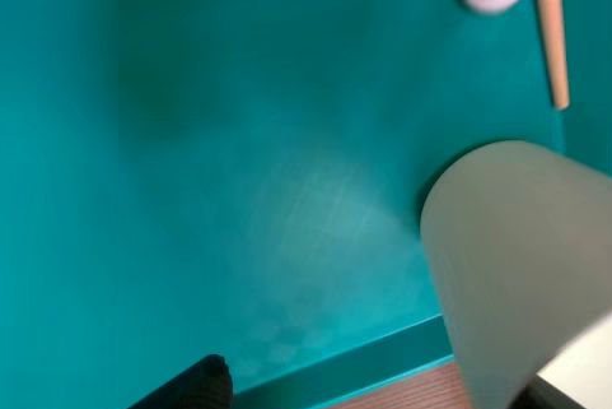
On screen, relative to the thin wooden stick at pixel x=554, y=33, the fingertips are lower.
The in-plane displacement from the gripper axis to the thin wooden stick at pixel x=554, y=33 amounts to 5.7 centimetres to the right and 7.1 centimetres up.
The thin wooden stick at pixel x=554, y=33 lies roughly 11.0 centimetres from the fingertips.
